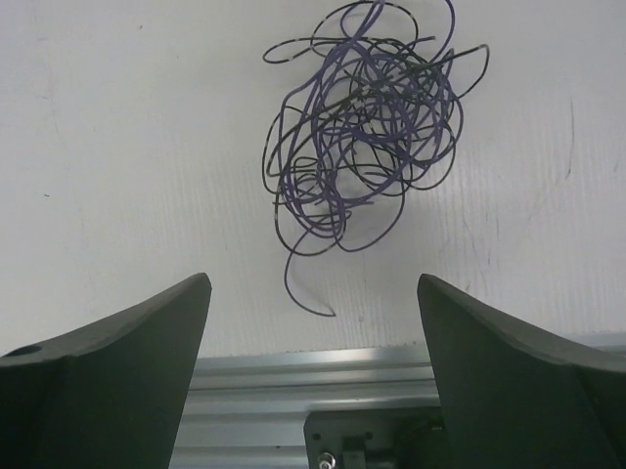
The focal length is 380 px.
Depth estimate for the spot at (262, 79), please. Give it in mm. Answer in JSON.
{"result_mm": 286}

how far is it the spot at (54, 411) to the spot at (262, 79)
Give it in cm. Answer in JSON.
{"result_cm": 26.7}

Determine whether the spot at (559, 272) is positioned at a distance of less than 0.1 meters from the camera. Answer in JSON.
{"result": false}

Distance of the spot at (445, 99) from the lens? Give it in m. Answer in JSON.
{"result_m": 0.254}

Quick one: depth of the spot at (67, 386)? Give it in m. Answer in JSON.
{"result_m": 0.065}

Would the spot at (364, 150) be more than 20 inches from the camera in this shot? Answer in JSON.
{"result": false}

